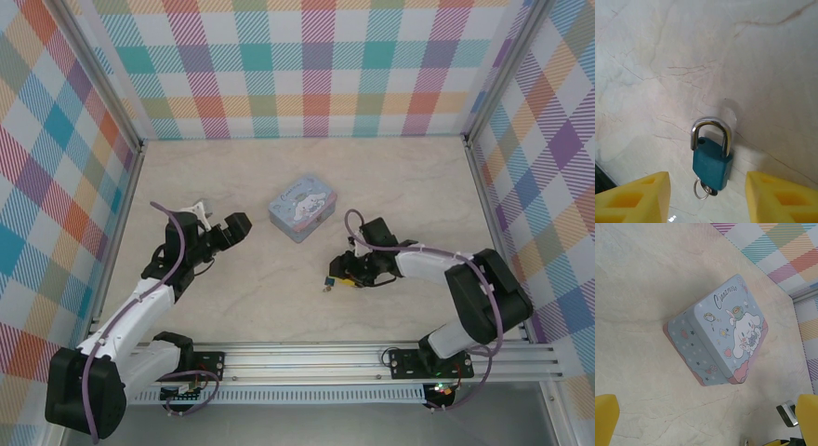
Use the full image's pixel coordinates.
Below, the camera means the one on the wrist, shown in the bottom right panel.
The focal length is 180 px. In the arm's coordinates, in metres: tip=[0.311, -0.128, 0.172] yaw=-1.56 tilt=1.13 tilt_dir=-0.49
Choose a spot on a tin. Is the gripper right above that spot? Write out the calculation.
Tin: pixel (722, 334)
Spot straight below the gripper: (600, 415)
Error right in the image ≈ 0.108 m
Error up in the image ≈ 0.104 m
Image right, in the arm's axes = (cos(yaw), sin(yaw)) = (cos(-1.56), sin(-1.56)) = (0.011, -1.000)
Image up, in the arm's axes = (-sin(yaw), cos(yaw)) = (1.000, 0.011)
Move = error right × image right + error up × image up = 0.108 × (0.011, -1.000) + 0.104 × (1.000, 0.011) = (0.105, -0.107) m
Goal = tip + move = (0.311, -0.128) + (0.105, -0.107) = (0.416, -0.235) m
Distance to move = √(0.105² + (-0.107)²) = 0.150 m
Lined up (within 0.02 m)? 0.150 ≥ 0.02, so no
